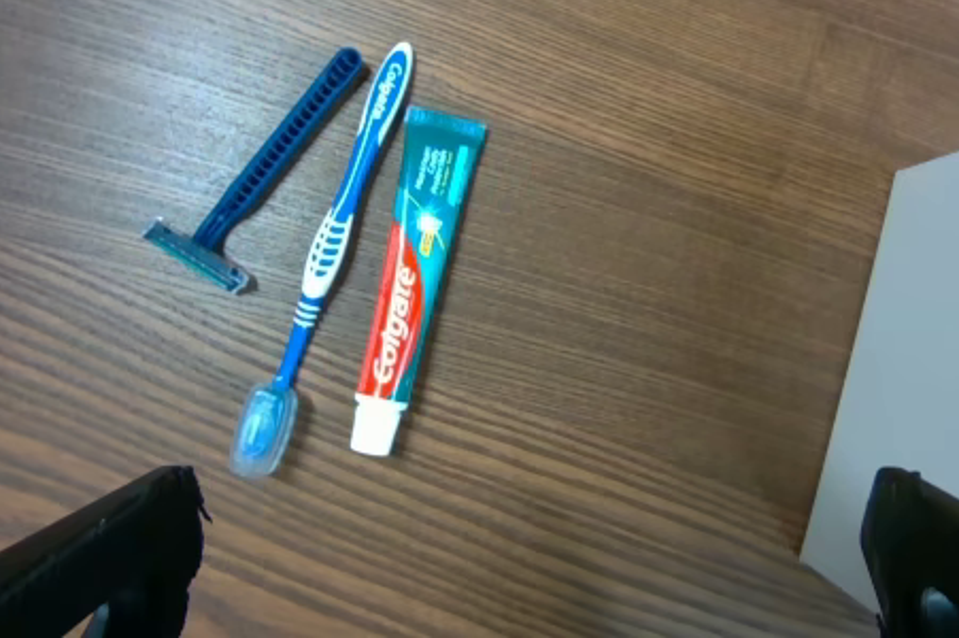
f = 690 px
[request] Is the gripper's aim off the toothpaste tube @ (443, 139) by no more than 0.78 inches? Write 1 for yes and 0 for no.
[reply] 0
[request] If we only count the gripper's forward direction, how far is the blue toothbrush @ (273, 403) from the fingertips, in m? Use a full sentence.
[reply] The forward offset of the blue toothbrush @ (273, 403) from the gripper's fingertips along the gripper's pointing direction is 0.145 metres.
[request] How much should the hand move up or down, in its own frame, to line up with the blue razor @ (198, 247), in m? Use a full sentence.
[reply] The up/down move of the end effector in its own frame that lines it up with the blue razor @ (198, 247) is 0.044 metres down.
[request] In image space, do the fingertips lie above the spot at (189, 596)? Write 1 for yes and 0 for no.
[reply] 1.
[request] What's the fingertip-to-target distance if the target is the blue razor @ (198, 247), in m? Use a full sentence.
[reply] Distance from the claw tips to the blue razor @ (198, 247) is estimated at 0.224 metres.
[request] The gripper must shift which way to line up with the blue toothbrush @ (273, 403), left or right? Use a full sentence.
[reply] Relative to the gripper, the blue toothbrush @ (273, 403) is on the left.
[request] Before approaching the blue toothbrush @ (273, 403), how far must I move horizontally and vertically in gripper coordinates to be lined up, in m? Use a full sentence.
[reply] The alignment correction needed for the blue toothbrush @ (273, 403) in the gripper's own frame is 0.102 metres to the left and 0.097 metres down.
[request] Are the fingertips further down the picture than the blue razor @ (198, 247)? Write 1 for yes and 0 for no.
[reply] 1.
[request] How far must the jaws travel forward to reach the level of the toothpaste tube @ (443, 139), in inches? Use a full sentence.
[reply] In the pointing direction, the distance still to close between the jaws and the toothpaste tube @ (443, 139) is 8.5 inches.
